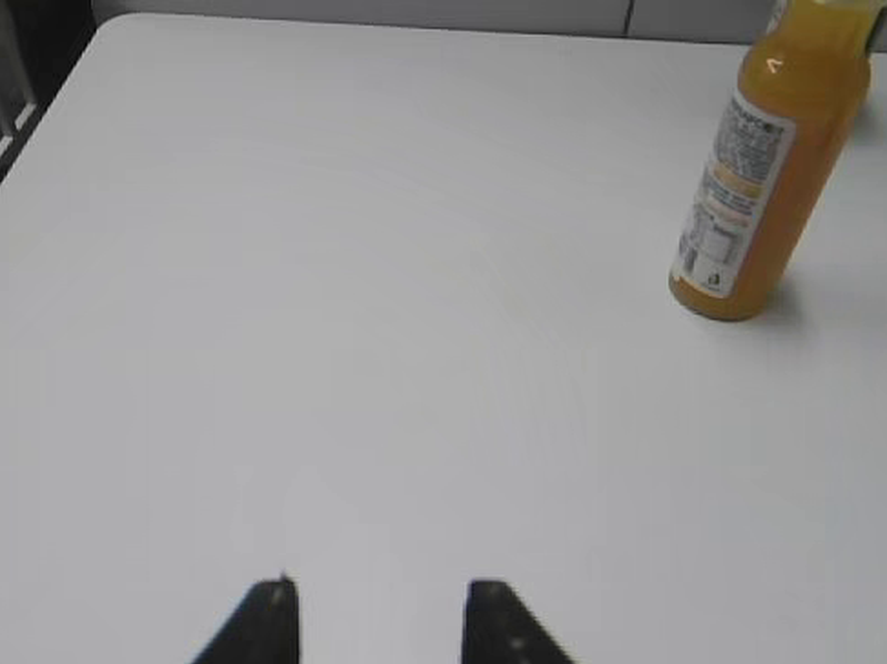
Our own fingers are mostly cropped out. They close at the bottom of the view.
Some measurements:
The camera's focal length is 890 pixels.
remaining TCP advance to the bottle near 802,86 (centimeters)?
29.9
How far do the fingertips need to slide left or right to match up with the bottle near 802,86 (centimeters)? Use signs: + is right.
+17.8
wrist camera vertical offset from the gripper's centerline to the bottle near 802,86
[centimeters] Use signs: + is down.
-6.8
